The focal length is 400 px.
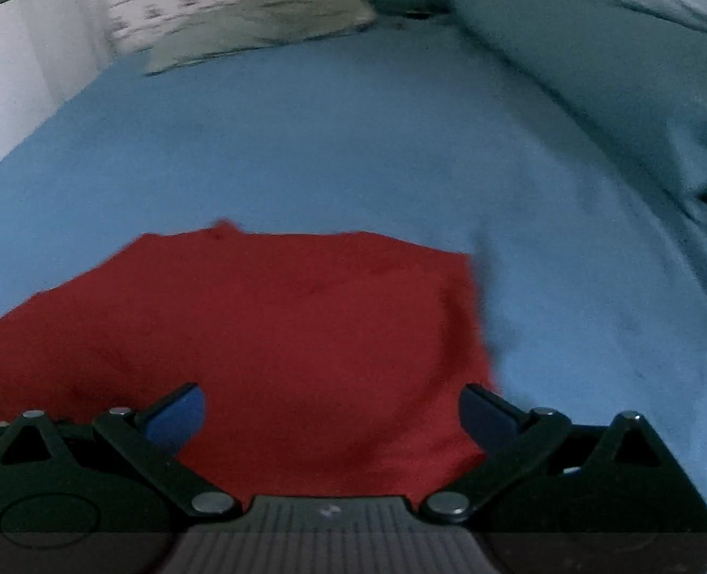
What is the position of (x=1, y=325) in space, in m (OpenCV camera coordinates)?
(-0.360, 0.034, 0.292)

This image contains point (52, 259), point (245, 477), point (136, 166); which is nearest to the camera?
point (245, 477)

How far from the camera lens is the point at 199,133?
0.567 metres

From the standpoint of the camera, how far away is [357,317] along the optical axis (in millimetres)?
269

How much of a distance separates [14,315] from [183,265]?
20.5cm

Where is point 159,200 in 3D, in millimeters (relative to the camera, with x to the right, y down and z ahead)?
(-225, -104, 424)

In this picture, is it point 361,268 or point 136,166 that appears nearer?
point 361,268

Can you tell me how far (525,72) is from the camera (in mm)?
571

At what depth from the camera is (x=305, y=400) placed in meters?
0.226

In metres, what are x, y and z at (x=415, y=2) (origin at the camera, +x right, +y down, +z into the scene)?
(0.197, -0.859, 0.974)

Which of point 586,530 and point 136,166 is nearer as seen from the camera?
point 586,530

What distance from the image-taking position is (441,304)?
27.3cm

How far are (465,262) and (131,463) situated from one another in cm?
27.6

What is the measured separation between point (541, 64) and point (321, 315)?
525 millimetres

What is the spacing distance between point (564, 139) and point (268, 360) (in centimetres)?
46.1

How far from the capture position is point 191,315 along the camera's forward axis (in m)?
0.284

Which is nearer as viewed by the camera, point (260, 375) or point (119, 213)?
point (260, 375)

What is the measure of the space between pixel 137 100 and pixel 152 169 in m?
0.462

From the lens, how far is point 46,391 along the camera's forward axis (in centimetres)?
23.6

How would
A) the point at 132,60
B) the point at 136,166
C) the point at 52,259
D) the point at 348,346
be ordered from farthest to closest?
the point at 132,60 > the point at 136,166 > the point at 52,259 > the point at 348,346

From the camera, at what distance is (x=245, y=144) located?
51.2 cm

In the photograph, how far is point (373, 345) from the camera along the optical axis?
252mm

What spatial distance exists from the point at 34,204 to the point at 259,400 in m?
0.550
